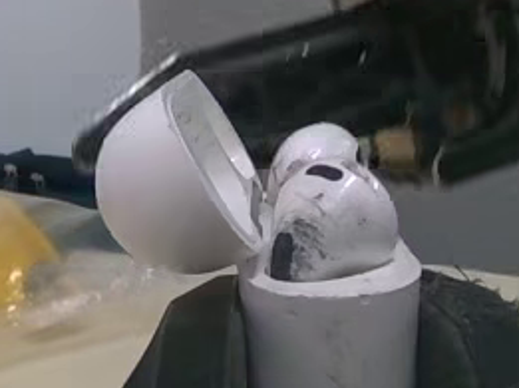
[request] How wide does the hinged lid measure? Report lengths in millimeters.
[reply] A grasp on the hinged lid requires a jaw opening of about 19 millimeters.
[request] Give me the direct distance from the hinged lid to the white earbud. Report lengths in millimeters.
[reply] Taking depth into account, the hinged lid and the white earbud are 17 millimeters apart.
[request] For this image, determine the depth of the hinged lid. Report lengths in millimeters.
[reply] The depth at the hinged lid is 86 millimeters.
